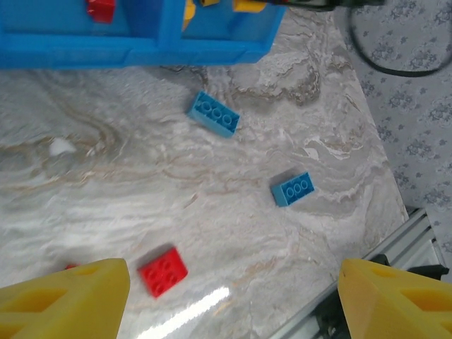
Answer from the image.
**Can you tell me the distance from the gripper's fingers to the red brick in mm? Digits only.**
212

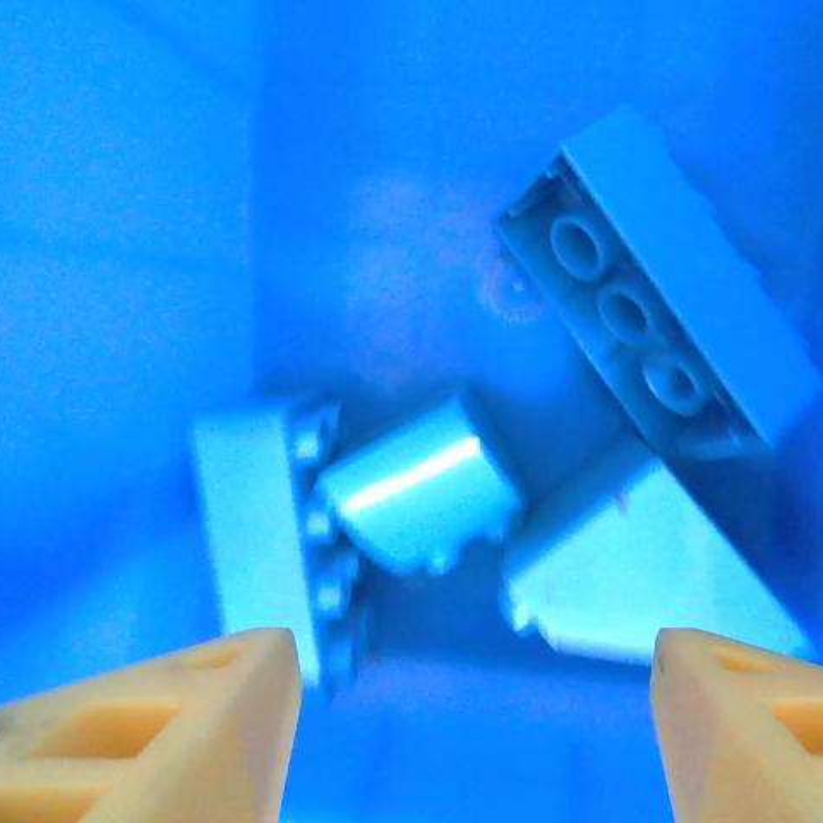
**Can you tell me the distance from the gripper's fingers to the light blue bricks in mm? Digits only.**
42

